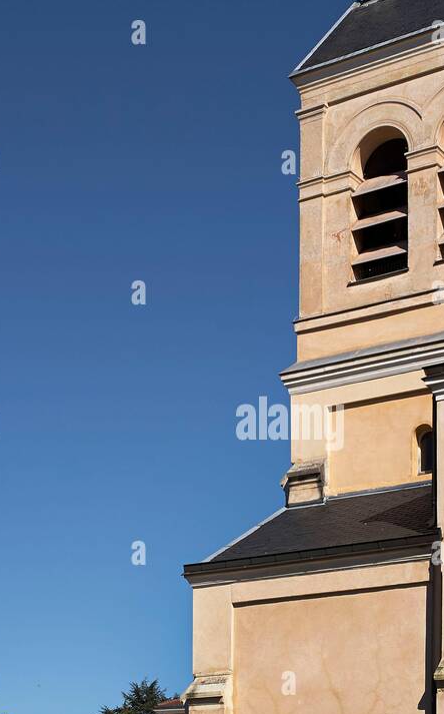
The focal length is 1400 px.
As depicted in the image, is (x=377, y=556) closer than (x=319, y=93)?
Yes

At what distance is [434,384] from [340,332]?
684 cm

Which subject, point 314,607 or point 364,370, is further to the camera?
point 364,370

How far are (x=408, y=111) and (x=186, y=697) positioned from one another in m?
12.4

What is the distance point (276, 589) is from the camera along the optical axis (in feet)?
73.2

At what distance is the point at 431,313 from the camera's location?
2624cm

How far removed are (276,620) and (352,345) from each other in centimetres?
681

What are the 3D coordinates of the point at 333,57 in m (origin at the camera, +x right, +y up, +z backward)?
(2.33, 6.21, -29.59)

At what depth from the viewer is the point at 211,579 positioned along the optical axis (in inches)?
917

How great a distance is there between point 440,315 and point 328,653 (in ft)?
24.9

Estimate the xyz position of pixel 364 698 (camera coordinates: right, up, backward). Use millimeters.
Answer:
(2129, -5103, -20528)

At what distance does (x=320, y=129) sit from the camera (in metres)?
29.2

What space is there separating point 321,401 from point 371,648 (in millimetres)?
7256

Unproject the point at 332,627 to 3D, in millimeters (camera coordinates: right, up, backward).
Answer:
(1709, -4183, -21361)

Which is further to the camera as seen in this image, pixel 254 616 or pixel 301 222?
pixel 301 222

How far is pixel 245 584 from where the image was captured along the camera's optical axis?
2280cm

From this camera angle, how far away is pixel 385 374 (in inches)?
1033

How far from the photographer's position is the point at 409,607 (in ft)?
67.0

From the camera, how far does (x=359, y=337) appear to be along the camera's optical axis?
27.1 metres

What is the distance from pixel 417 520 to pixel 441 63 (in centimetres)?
1019

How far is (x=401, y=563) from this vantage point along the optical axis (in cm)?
2062
